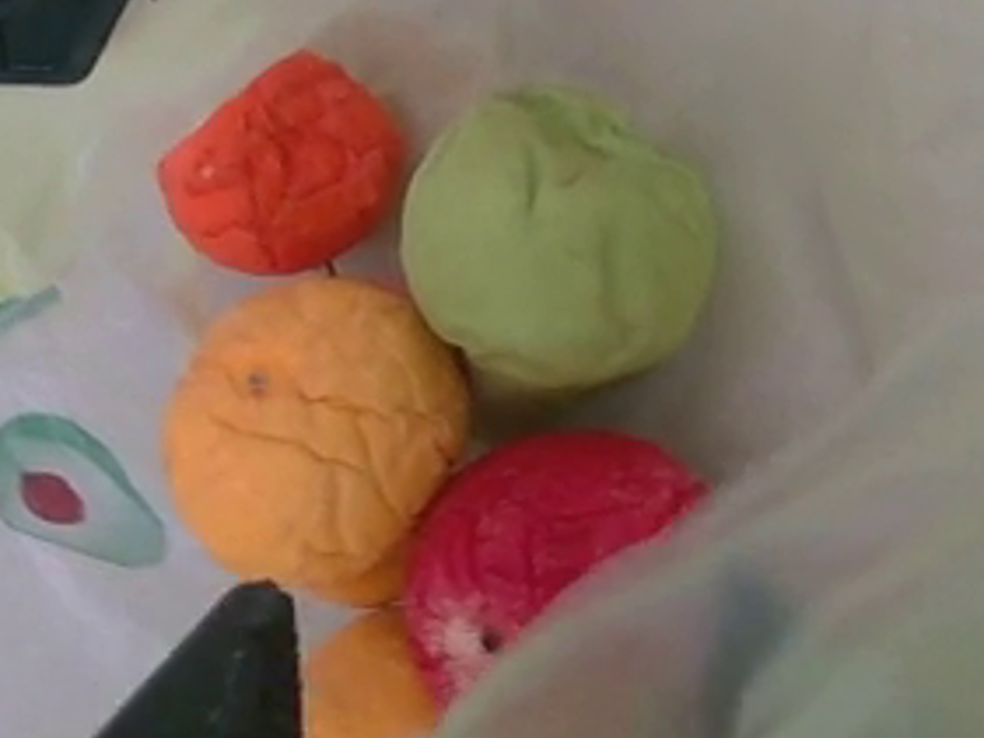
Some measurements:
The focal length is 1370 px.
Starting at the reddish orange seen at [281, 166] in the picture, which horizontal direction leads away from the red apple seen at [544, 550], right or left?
left
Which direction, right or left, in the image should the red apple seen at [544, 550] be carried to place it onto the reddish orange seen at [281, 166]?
left
